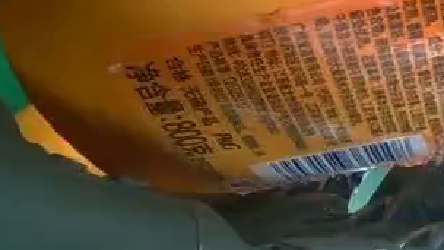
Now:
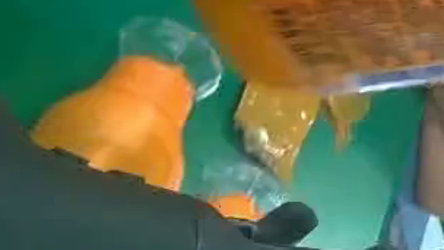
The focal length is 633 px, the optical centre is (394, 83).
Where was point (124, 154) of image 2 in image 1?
hidden
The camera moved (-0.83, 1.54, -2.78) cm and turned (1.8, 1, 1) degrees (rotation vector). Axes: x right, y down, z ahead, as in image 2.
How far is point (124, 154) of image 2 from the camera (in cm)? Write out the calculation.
Same point in image 1: hidden, so can't triangulate
Estimated depth ≈ 30.4 cm
